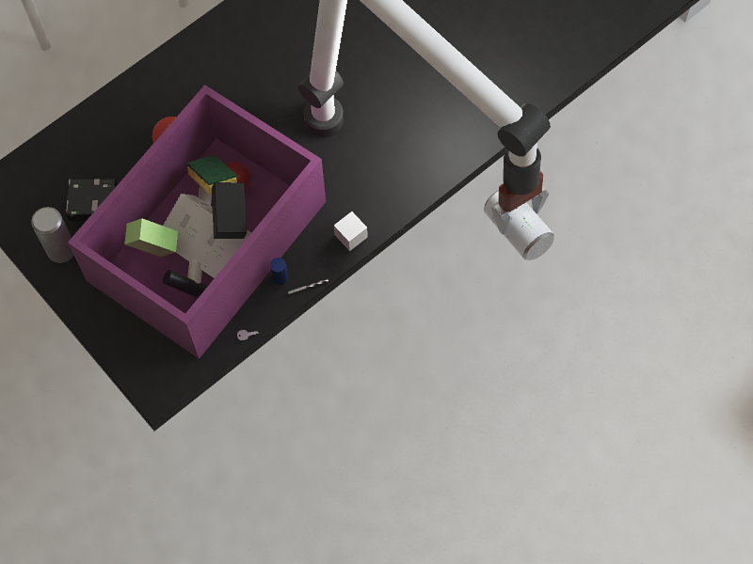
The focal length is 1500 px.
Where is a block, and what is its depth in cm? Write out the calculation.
Pixel: (151, 238)
Edges: (126, 229), (176, 246)
Span in pixels = √((176 - 126)² + (246 - 229)²) = 53 px
Real span ≈ 9.2 cm
Depth = focal length · real span / span in pixels = 1500 · 9.2 / 53 = 260.4 cm
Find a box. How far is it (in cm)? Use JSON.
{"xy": [87, 196], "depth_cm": 276.2}
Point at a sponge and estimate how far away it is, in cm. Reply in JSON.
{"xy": [210, 172], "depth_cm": 269.5}
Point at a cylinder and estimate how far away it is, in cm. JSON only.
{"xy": [279, 271], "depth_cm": 266.6}
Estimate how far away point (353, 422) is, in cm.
353.5
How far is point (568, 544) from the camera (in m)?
3.42
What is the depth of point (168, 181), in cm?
276.0
